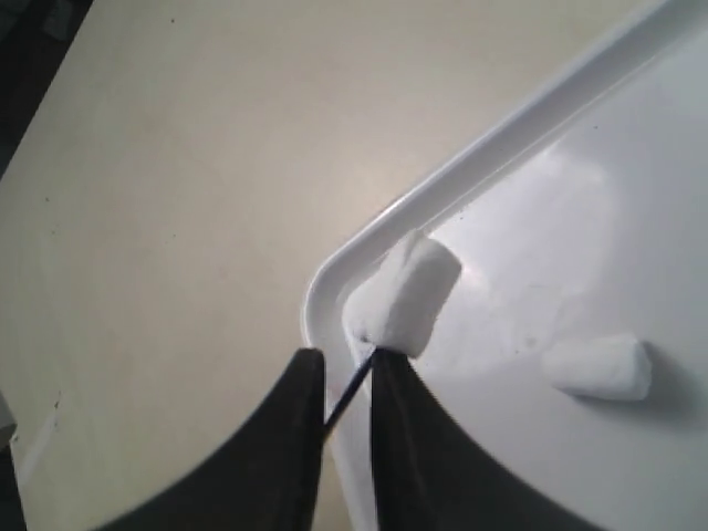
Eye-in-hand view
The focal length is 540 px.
- Find the depth of the spot at <505, 200>. (in cm)
- Maybe 21.0 centimetres.
- Find the depth of the spot at <408, 211>. (in cm)
- Maybe 23.2 centimetres.
- Find the depth of the tray at pixel <498, 138>. (in cm)
- Maybe 21.3 centimetres.
- Find the depth of the spot at <282, 418>. (in cm)
- Maybe 8.6 centimetres.
- Find the depth of the spot at <111, 229>. (in cm)
- Maybe 42.9 centimetres.
- Find the depth of the spot at <202, 475>. (in cm)
- Maybe 7.1 centimetres.
